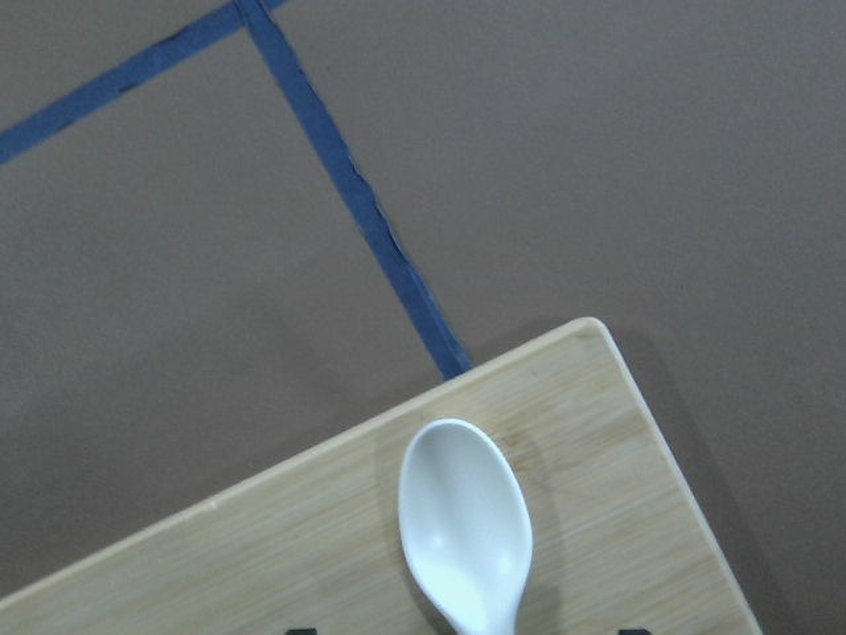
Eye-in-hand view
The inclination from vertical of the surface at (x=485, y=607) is 69°.
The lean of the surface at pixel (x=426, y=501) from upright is 86°.
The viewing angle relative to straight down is 6°.
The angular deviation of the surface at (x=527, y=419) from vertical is 89°.
